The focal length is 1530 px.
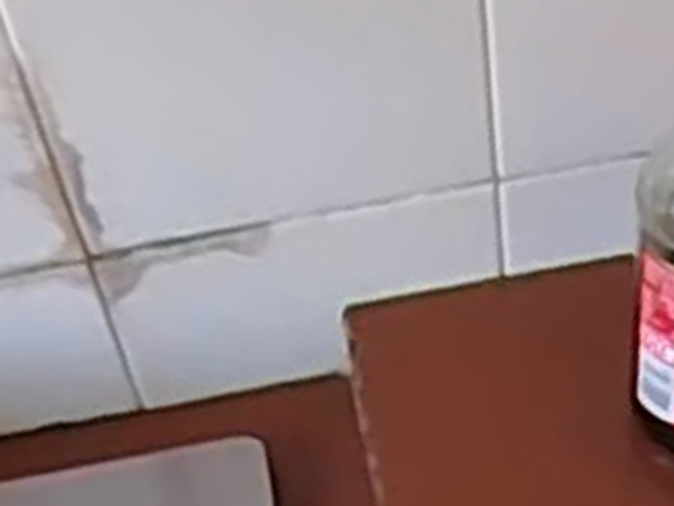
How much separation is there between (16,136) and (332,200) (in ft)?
0.492

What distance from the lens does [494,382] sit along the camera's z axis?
76.2 centimetres

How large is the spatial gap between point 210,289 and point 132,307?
0.131 ft

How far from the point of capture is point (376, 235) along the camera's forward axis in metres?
0.757

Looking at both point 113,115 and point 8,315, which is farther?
point 8,315

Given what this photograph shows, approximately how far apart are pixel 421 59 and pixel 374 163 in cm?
6.0

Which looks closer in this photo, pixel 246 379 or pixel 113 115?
pixel 113 115

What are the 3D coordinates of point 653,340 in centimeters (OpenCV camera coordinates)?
(13.5, 3.7, 64.5)

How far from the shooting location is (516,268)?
79.2 cm

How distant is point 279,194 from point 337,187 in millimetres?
28

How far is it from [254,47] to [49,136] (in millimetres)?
99

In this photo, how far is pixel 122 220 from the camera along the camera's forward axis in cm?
72.4

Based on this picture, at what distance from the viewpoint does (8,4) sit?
64.3 centimetres

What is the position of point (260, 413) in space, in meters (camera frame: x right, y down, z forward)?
(-0.040, 0.085, 0.810)

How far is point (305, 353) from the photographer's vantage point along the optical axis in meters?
0.797

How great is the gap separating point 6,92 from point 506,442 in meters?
0.285

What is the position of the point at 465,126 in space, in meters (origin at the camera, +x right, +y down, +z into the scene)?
(0.061, -0.059, 0.721)

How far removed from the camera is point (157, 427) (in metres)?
0.811

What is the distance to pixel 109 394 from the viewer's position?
2.673 feet

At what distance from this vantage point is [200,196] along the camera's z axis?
72.4 cm
